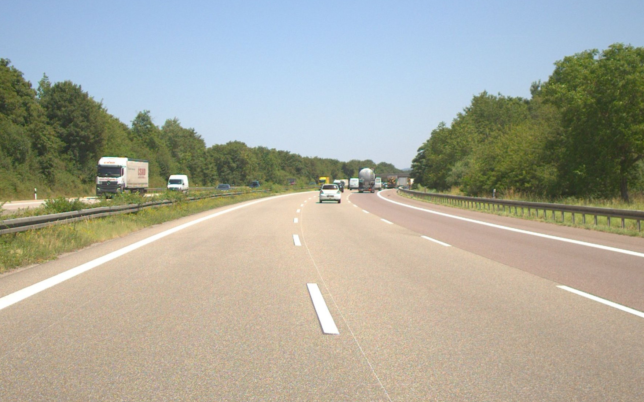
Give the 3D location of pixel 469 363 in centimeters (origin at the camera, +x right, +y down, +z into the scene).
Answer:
(129, 141, 1098)

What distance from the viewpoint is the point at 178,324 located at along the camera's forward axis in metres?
13.6

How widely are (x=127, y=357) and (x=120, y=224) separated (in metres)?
27.7

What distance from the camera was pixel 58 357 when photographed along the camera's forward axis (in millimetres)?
11053

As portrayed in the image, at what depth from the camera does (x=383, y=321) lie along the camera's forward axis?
14.1 metres

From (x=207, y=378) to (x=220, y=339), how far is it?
7.78 feet

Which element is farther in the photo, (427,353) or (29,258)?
(29,258)

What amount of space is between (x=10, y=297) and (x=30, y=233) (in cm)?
1166

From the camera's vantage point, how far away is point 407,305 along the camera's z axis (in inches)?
637

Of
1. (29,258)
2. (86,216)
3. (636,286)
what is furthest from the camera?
(86,216)

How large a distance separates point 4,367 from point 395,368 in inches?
128

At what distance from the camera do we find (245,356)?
1130cm

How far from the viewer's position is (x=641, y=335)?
13265 millimetres

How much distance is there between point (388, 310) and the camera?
1563 centimetres

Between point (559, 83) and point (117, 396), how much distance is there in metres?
73.3

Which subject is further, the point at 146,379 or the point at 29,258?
the point at 29,258

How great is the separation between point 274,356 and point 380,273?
34.2ft

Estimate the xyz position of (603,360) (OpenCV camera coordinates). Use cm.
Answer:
(253, 142, 1134)

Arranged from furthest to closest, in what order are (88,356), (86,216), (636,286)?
(86,216), (636,286), (88,356)

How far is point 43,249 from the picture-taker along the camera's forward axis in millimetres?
24933

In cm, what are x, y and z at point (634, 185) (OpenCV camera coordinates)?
(1960, -98, 7898)

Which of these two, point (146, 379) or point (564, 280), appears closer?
point (146, 379)

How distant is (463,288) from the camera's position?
19.0 metres
